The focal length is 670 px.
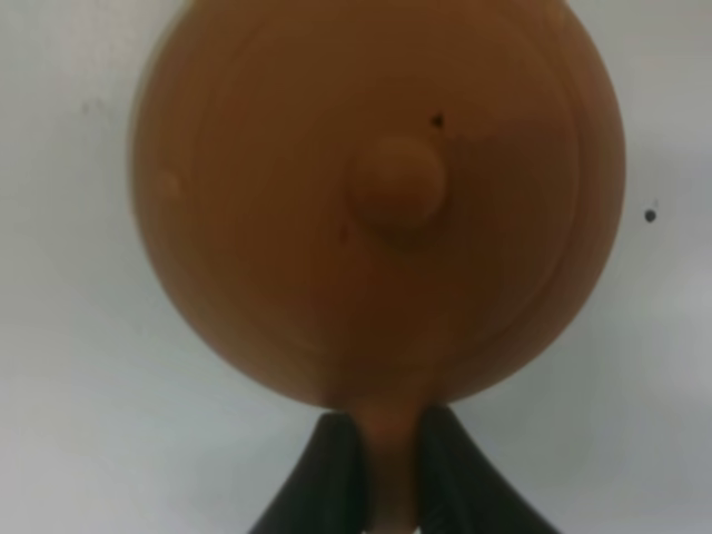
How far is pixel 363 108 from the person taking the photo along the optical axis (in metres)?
0.14

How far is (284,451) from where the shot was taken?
0.17m

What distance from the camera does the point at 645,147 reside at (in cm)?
16.8

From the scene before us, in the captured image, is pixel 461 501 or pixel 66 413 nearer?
pixel 461 501

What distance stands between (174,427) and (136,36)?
0.301 feet

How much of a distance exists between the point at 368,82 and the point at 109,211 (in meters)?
0.07

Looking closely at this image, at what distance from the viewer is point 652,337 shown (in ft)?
0.58

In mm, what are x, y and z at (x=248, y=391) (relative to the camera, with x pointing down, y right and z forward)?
(30, -26, 167)

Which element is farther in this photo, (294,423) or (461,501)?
(294,423)

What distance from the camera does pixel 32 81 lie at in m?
0.15

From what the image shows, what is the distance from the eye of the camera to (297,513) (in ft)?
0.28

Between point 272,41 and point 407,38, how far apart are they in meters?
0.03

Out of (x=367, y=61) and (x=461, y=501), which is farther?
(x=367, y=61)

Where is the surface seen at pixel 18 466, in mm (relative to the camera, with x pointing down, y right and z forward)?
(47, -81, 163)

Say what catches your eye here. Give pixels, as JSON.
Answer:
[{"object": "loop handle", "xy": [388, 445]}]

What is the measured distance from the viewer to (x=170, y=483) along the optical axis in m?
0.17

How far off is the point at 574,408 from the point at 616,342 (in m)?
0.02

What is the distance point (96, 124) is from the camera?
0.15 meters
